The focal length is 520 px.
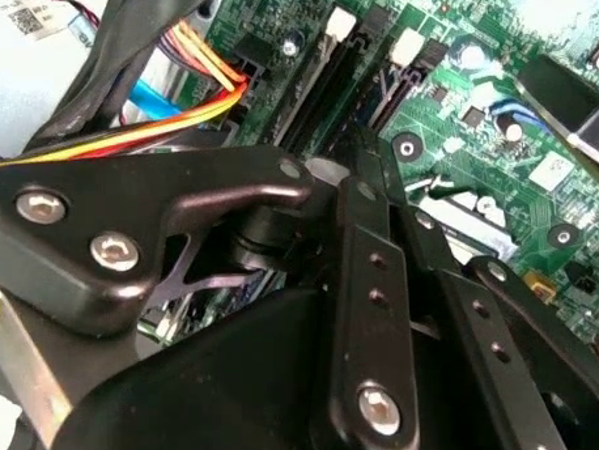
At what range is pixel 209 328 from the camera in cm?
7.7

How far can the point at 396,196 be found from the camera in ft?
0.45

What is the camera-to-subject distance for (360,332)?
0.08 meters

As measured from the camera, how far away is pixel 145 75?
0.19 meters

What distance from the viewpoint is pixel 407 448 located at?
6.4 cm

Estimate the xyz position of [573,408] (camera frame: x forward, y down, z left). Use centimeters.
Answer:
(9.7, 3.5, -5.2)

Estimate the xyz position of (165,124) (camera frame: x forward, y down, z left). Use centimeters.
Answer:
(14.2, -2.7, 3.6)

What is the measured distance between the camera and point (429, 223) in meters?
0.13

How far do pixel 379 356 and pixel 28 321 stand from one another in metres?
0.05

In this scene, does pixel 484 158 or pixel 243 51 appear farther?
pixel 484 158

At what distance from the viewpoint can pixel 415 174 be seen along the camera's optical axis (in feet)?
0.63

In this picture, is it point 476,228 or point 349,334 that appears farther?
point 476,228

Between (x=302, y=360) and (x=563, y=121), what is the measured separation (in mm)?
83

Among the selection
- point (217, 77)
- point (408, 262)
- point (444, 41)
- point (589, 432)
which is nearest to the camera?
point (589, 432)

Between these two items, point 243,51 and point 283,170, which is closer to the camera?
point 283,170

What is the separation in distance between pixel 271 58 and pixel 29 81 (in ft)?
0.33

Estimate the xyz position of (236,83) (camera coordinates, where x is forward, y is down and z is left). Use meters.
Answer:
(0.151, -0.042, 0.019)

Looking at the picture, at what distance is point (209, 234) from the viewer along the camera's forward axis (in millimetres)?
115

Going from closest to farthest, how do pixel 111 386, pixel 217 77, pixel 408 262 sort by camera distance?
1. pixel 111 386
2. pixel 408 262
3. pixel 217 77

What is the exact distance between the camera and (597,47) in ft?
0.53

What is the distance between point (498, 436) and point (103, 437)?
0.163 ft

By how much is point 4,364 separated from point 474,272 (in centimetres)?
9.3

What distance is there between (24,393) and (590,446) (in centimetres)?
9.2
